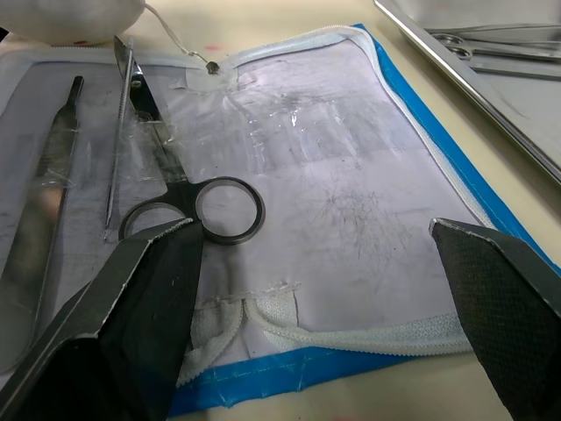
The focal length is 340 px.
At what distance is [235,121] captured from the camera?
130mm

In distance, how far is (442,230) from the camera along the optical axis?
9.5 cm

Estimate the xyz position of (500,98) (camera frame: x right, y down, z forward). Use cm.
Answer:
(9.7, -4.8, 15.0)

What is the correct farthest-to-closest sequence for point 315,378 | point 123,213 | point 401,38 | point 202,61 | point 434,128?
point 401,38 > point 202,61 > point 434,128 > point 123,213 > point 315,378

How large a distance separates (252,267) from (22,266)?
0.060 metres

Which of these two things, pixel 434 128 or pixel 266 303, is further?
pixel 434 128

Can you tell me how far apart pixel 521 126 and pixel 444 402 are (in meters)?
0.116

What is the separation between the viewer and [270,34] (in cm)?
19.3

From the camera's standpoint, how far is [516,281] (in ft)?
0.210

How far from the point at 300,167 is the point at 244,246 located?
0.036m

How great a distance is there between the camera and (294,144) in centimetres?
12.2

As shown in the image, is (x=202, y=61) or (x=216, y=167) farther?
(x=202, y=61)

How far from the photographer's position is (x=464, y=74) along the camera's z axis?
165 millimetres

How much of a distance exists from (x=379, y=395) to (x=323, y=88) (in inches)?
4.56

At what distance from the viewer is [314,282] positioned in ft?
0.291

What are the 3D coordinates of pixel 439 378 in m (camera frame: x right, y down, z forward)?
(0.035, 0.038, 0.076)

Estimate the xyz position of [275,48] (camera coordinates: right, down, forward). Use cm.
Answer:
(-0.3, -7.8, 17.0)

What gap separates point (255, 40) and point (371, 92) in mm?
80

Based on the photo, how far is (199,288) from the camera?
87 millimetres

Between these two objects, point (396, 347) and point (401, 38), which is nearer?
point (396, 347)

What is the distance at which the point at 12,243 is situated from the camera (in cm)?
9.1

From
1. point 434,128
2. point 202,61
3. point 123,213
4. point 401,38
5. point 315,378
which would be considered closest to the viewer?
point 315,378
